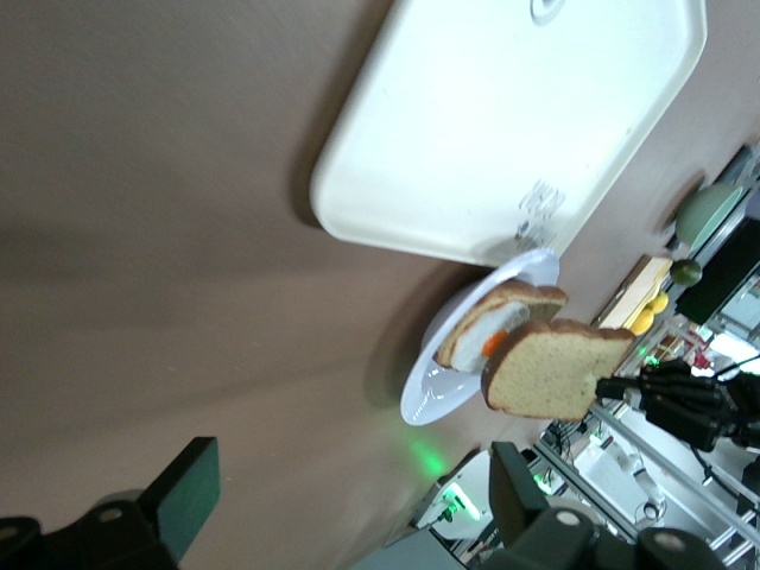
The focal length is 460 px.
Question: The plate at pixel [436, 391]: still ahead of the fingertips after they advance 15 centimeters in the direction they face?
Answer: yes

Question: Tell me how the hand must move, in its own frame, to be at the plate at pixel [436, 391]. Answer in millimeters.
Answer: You'd move 64 millimeters right, 68 millimeters down and 303 millimeters forward.

